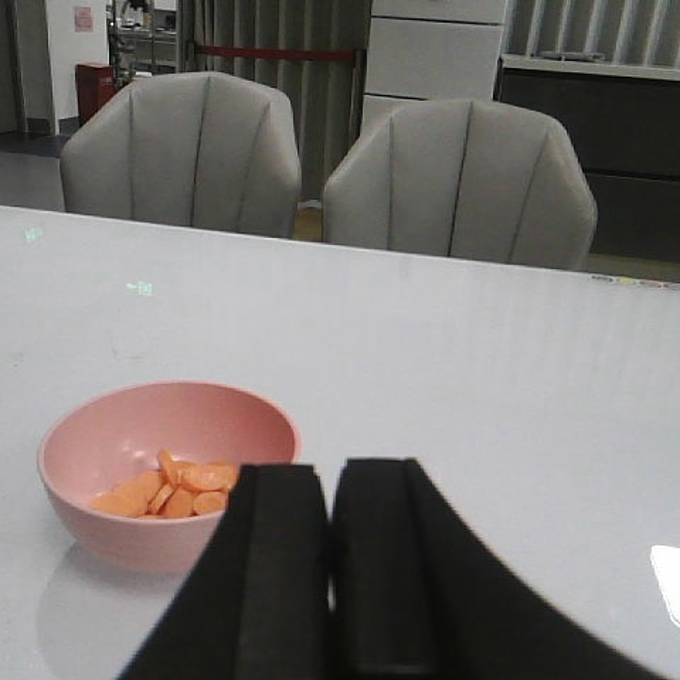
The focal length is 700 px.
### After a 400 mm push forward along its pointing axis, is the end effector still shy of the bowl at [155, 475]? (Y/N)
N

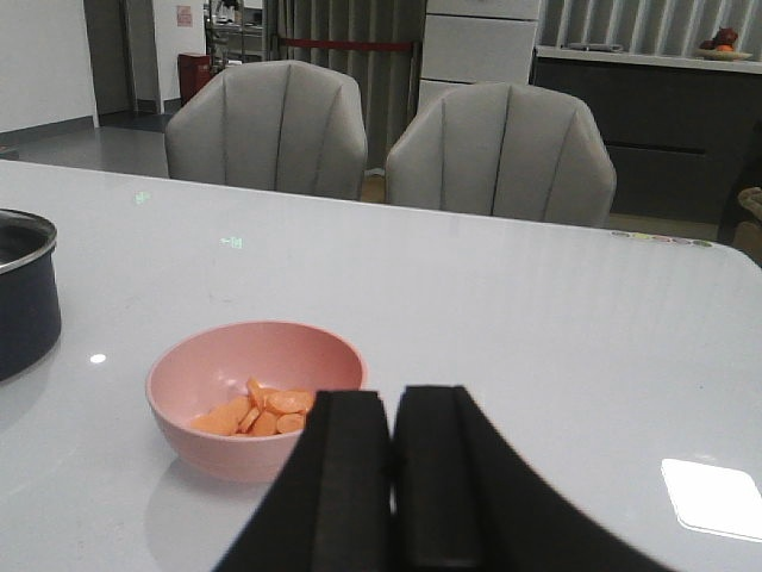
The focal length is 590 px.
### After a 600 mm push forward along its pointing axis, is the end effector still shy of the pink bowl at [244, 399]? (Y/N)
N

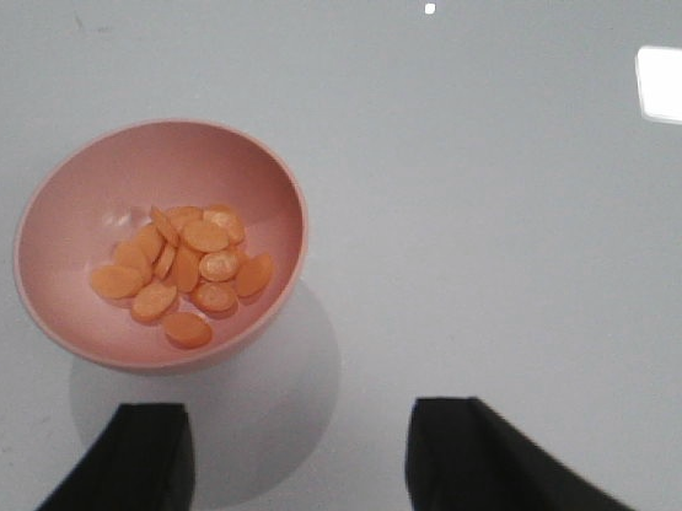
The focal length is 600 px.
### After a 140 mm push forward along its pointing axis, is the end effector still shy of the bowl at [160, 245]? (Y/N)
Y

